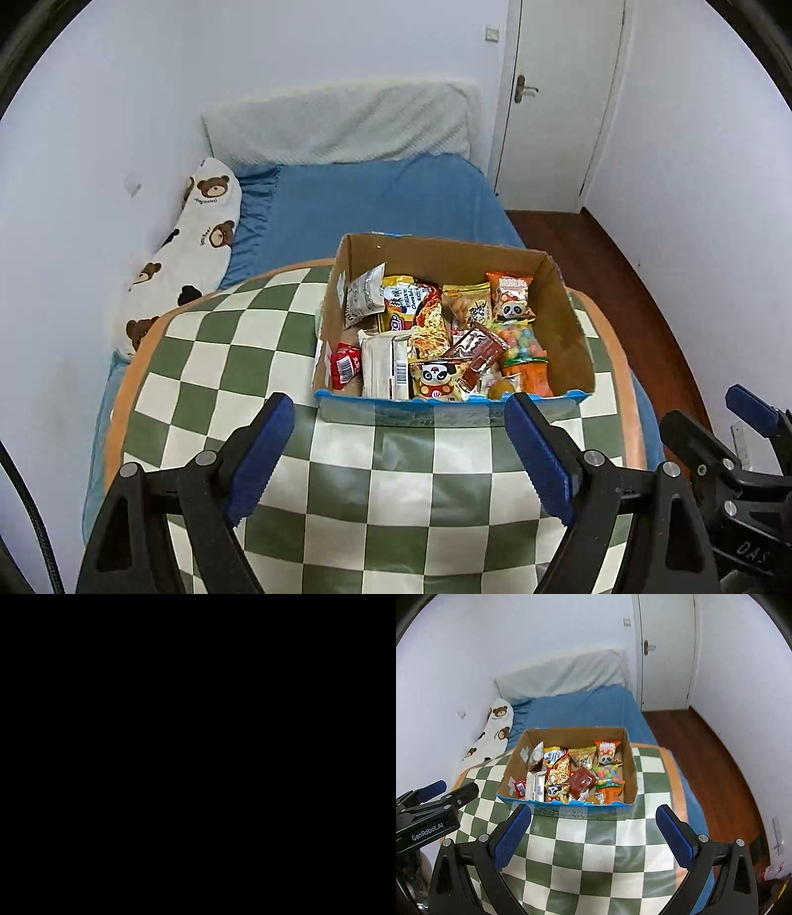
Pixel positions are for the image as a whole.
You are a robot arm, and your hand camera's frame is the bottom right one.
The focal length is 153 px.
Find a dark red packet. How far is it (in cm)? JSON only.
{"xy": [581, 780], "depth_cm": 42.1}
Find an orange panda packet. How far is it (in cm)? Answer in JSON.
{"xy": [607, 752], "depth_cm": 46.9}
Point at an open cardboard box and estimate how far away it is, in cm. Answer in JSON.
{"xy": [576, 734], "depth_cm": 48.4}
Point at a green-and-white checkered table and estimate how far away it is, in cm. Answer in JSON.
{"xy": [594, 841], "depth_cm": 35.8}
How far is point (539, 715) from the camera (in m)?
1.378
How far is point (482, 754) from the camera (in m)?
1.012
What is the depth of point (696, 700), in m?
1.776
